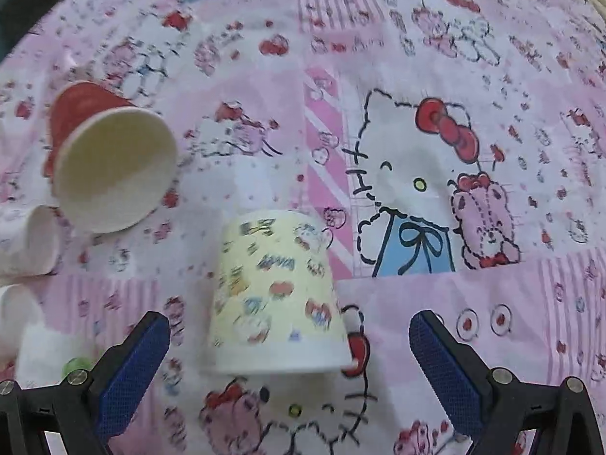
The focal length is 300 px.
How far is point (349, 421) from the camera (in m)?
0.14
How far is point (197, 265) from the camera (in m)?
0.18
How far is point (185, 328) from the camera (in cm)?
16.6
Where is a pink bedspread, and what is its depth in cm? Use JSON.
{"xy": [464, 120], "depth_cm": 18.0}
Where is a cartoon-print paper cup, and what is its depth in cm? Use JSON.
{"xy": [275, 319], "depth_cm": 10.6}
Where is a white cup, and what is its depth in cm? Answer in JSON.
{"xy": [35, 234], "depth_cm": 15.8}
